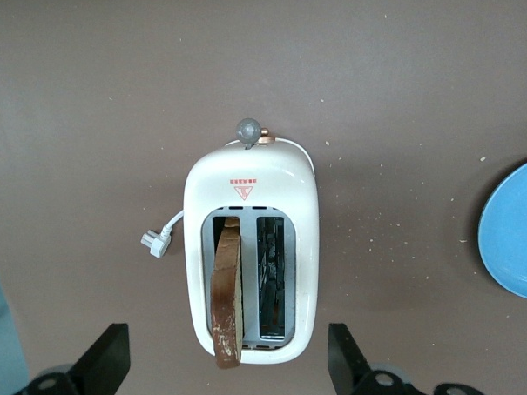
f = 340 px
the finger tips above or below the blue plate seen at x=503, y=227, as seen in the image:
below
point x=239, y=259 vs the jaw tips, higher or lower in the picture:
higher
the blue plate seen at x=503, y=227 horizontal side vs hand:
right
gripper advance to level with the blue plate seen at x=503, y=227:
27.1 cm
